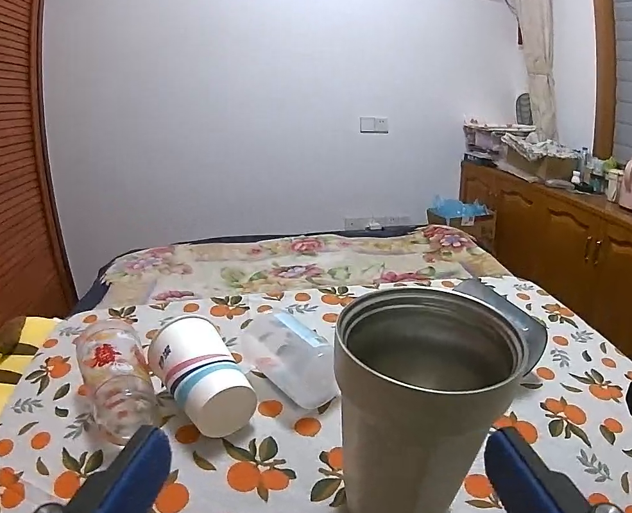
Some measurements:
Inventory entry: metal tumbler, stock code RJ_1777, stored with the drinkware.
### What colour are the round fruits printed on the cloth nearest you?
Orange.

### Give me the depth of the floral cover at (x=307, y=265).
133 centimeters

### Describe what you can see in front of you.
I see a tumbler, a striped paper cup and some clear containers on a surface covered with a fruit-patterned cloth. Behind them is a flowery cover against a plain wall. A louvred door stands on the left, and a wooden cabinet with many items on top runs along the right.

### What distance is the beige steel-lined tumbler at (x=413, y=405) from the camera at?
14 centimeters

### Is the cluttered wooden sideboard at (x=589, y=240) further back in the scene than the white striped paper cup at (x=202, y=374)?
Yes

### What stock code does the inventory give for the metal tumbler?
The stock code for the metal tumbler is RJ_1777.

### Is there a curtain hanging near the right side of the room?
Yes, a pale curtain hangs near the window on the right.

